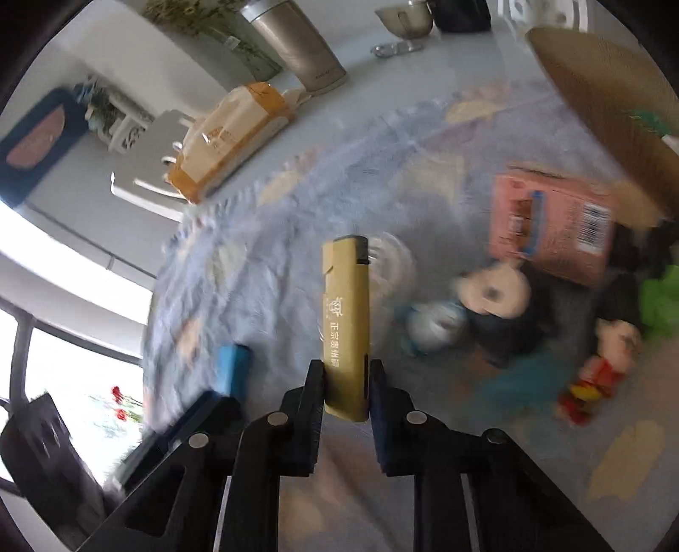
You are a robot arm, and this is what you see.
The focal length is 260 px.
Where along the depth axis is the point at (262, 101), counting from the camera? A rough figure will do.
Approximately 10 inches.
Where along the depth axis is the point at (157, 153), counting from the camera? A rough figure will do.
Approximately 17 inches.
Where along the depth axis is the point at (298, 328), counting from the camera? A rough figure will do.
Approximately 6 inches.
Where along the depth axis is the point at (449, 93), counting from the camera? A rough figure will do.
Approximately 7 inches.
